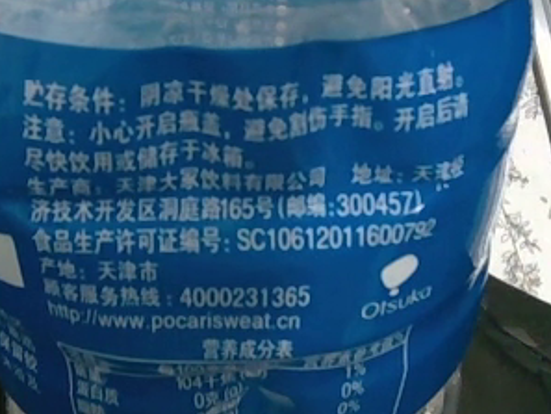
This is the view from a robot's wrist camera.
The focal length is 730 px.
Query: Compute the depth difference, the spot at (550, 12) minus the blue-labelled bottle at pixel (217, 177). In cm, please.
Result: 32.0 centimetres.
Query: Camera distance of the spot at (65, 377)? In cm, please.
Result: 6.6 centimetres.
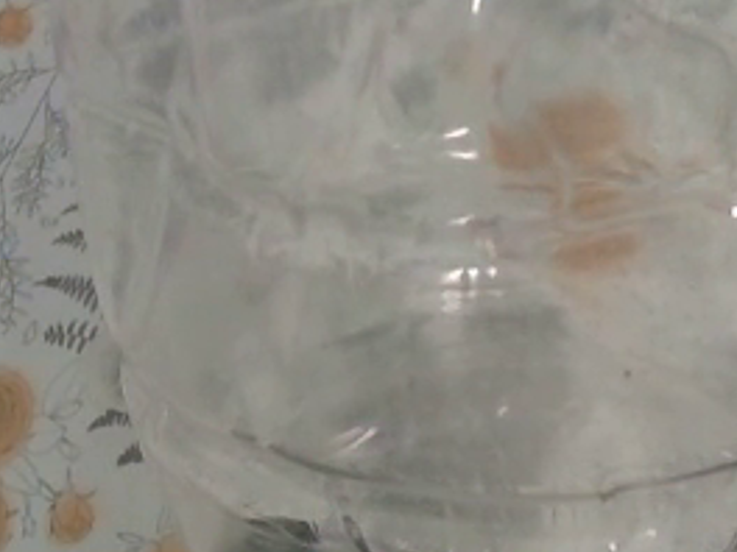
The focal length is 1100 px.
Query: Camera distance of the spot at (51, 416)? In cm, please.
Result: 42.4 centimetres.
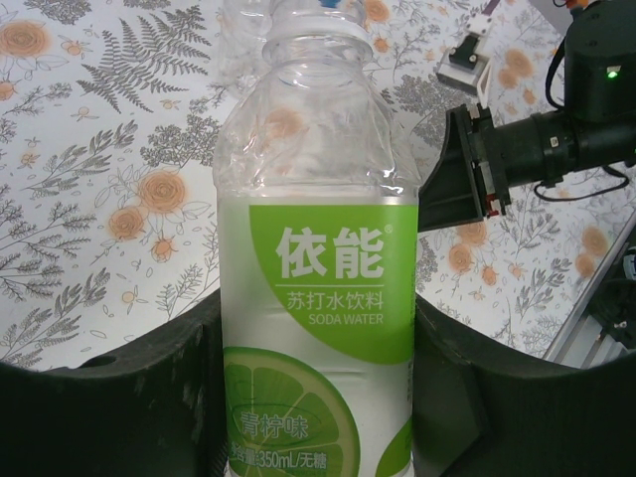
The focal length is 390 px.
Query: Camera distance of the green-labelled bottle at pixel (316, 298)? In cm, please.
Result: 9.3 centimetres.
